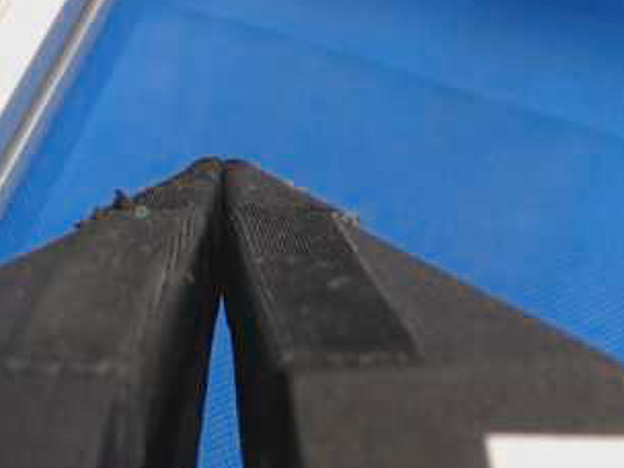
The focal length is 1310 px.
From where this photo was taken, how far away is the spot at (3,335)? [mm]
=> Maybe 83 millimetres.
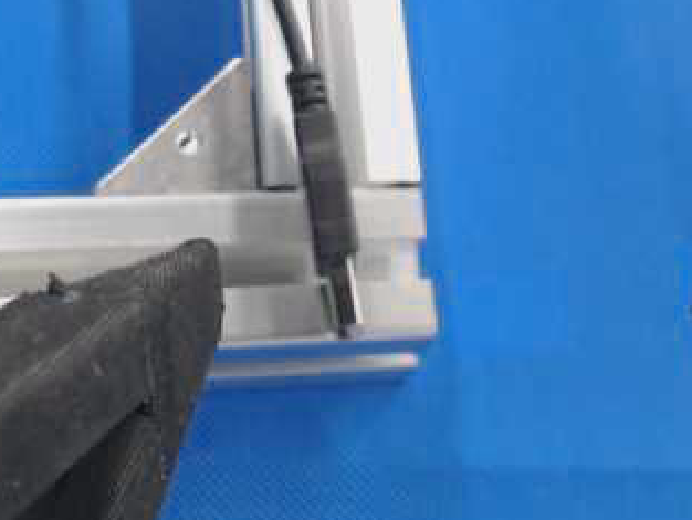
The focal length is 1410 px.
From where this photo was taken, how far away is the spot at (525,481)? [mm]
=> Maybe 286 millimetres.
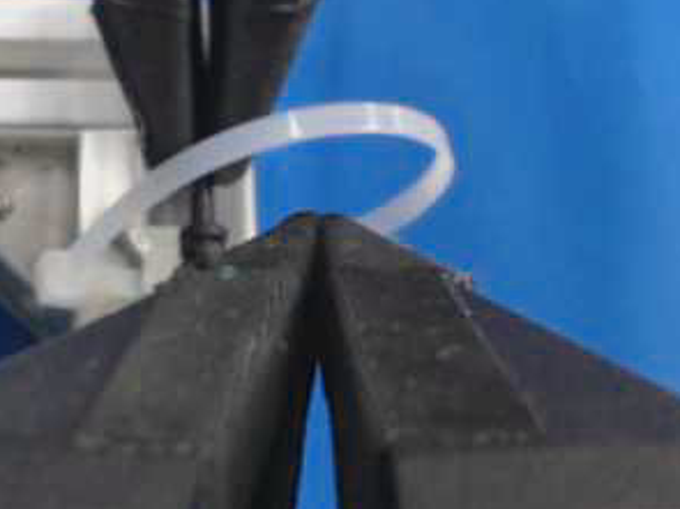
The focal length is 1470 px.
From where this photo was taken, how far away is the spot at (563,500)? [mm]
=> Maybe 72 millimetres.
